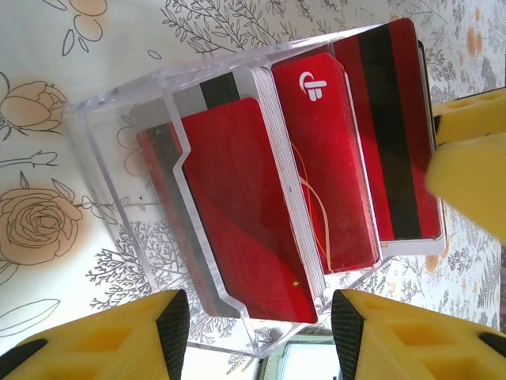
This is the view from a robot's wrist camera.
How far away along the pointing direction is the card near (x=313, y=91) from the gripper fingertips?
Something like 1.8 in.
Does the card near (x=313, y=91) lie on the left-hand or right-hand side of the gripper?
I'd say right.
How far is the card near (x=313, y=91) displaced vertically from the end effector's aim, in the end effector frame?
Shift 2.2 in up to line up.
